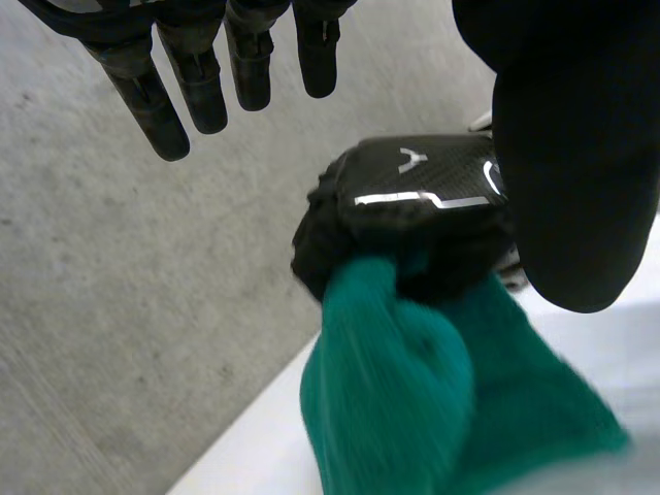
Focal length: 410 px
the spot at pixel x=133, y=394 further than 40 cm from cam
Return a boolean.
True
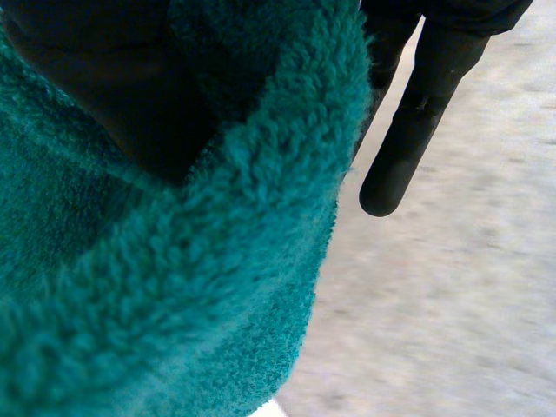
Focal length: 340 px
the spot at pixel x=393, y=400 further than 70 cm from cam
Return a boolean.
False
